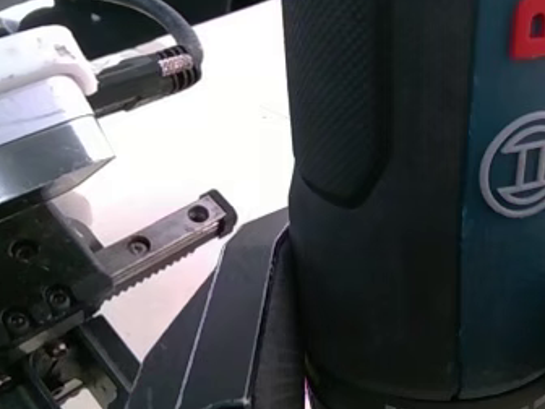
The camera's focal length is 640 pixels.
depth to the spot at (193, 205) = 18.5 centimeters
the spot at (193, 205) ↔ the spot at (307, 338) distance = 10.7 centimeters
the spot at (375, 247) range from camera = 6.7 centimeters
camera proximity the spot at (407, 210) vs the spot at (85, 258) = The spot at (407, 210)
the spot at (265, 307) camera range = 7.0 centimeters
